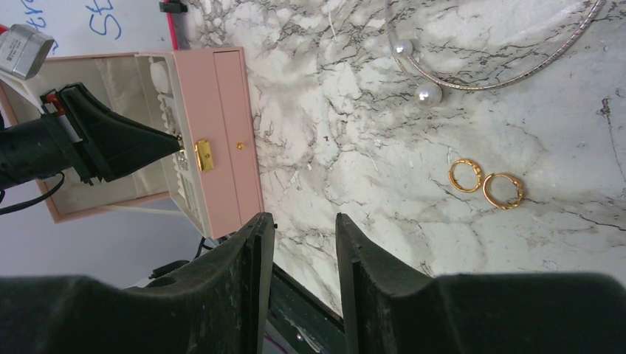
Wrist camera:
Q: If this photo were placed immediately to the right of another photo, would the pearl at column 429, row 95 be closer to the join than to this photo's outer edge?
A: no
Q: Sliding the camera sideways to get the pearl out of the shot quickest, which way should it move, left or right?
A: left
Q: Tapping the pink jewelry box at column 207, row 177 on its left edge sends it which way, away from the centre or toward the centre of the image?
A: toward the centre
